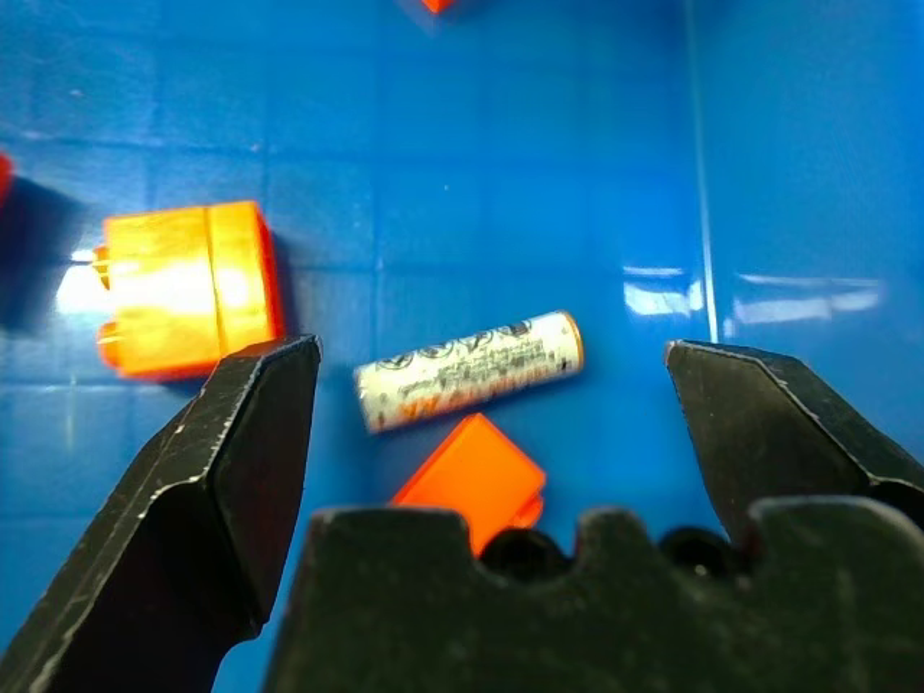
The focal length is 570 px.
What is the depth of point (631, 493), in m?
0.125
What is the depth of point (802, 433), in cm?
7.0
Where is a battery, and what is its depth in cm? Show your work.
Pixel: (448, 376)
Endpoints: (359, 402), (580, 338)
Size in pixels = √((580 - 359)² + (402 - 338)²) = 230 px
Physical size ≈ 4.7 cm
Depth = focal length × physical size / size in pixels = 570 × 4.7 / 230 = 11.6 cm
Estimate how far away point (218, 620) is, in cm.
6.6
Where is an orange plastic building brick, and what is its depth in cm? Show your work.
Pixel: (188, 275)
Endpoints: (176, 211), (196, 374)
Size in pixels = √((196 - 176)² + (374 - 211)²) = 164 px
Physical size ≈ 3.1 cm
Depth = focal length × physical size / size in pixels = 570 × 3.1 / 164 = 10.8 cm
